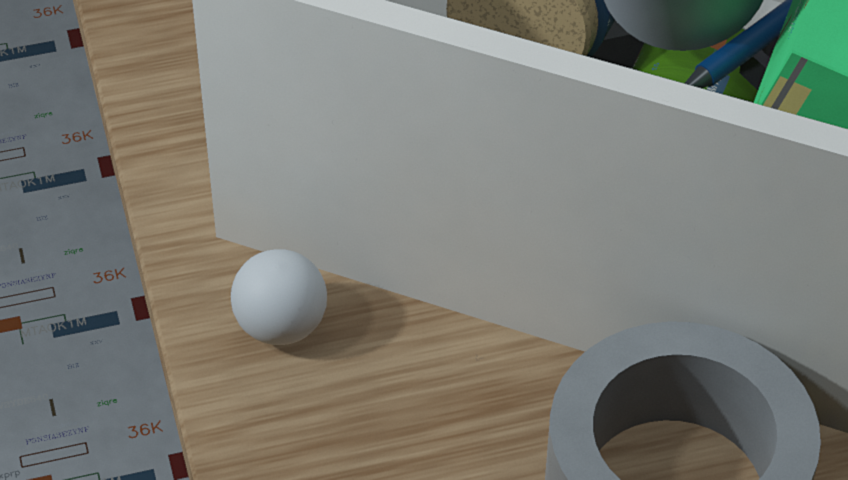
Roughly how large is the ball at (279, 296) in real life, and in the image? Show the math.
Real size ≈ 4.2 cm
Endpoints: (279, 249), (279, 344)
Size in pixels = 344 − 249 = 95 px
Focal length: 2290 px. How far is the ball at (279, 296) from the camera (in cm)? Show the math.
Depth = focal length × real size ÷ size in pixels = 2290 × 4.2 ÷ 95 = 101.2 cm
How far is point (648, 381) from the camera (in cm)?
98.1
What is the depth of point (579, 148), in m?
0.932
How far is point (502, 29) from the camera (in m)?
1.051
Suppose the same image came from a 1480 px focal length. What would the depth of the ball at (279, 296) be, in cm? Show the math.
Depth = focal length × real size ÷ size in pixels = 1480 × 4.2 ÷ 95 = 65.4 cm
